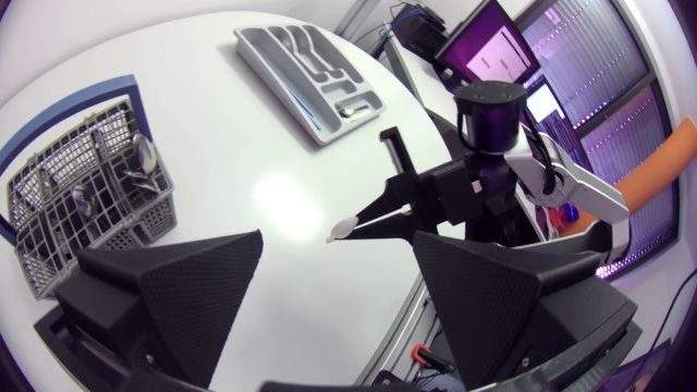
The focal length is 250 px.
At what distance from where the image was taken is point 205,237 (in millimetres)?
304

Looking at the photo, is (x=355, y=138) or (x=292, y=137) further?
(x=355, y=138)

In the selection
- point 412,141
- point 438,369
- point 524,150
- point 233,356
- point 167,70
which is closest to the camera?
point 524,150

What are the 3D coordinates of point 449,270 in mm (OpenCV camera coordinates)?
(39, 33, 76)

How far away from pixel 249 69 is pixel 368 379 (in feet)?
2.141

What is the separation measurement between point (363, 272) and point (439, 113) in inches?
30.64

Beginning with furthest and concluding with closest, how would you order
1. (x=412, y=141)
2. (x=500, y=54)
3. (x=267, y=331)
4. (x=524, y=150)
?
(x=500, y=54)
(x=412, y=141)
(x=267, y=331)
(x=524, y=150)

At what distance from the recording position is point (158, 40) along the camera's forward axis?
1.320 ft

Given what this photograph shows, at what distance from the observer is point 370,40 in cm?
142.1

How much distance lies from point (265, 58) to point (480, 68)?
1115mm

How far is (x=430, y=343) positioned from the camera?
36.2 cm

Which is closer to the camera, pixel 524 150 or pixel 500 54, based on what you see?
pixel 524 150

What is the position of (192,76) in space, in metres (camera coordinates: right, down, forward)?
(-0.300, -0.207, 0.413)

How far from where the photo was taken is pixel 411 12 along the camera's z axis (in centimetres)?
105.7

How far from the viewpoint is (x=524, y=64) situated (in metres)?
1.032

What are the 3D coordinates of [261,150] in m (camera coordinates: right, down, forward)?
(-0.136, -0.047, 0.423)

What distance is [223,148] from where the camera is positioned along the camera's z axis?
38.4 centimetres

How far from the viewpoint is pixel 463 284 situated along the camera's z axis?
66mm

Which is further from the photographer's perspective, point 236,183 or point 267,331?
point 236,183

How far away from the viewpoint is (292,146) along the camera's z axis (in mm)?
463

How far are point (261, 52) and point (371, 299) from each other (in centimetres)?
60.4

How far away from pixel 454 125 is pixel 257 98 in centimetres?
83.8

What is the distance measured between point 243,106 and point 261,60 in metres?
0.109
